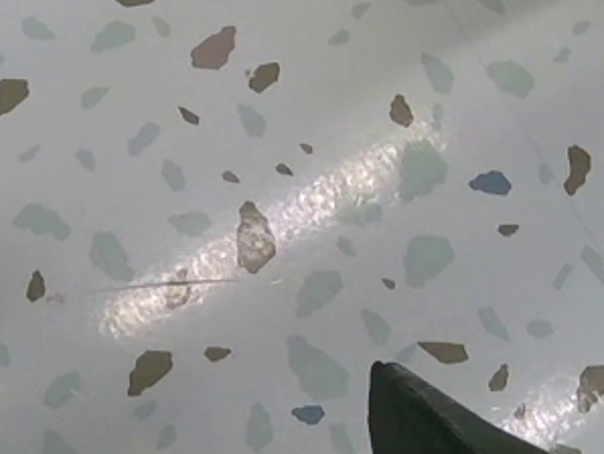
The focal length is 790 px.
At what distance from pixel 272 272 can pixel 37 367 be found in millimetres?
87

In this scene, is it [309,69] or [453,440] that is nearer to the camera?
[453,440]

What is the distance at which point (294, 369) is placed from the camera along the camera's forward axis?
27.5 centimetres

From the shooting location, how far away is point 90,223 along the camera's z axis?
268 mm

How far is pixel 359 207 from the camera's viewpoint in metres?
0.291

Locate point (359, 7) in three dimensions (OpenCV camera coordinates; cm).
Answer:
(2.1, -8.3, 30.5)

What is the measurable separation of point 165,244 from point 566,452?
162mm

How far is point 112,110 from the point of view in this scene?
0.277 metres

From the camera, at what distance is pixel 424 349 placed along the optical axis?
287 mm

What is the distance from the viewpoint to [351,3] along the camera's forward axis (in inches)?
11.97

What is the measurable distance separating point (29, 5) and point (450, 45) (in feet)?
0.518

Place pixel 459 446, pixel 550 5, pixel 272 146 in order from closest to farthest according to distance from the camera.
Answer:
pixel 459 446 → pixel 272 146 → pixel 550 5

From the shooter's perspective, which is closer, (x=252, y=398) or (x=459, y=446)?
(x=459, y=446)

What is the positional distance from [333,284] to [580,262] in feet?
0.312

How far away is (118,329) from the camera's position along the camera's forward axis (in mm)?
264

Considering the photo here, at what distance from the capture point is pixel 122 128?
10.87 inches

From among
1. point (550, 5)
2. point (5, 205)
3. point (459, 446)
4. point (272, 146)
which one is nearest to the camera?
point (459, 446)

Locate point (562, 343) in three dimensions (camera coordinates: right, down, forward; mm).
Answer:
(94, 43, 299)

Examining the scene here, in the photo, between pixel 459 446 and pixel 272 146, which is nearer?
pixel 459 446

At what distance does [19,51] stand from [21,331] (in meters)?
0.099

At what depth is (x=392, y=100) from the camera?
30.1cm

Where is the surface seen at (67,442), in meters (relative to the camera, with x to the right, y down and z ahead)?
(-0.078, 0.072, 0.254)

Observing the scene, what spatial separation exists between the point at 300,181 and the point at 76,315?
9.3cm
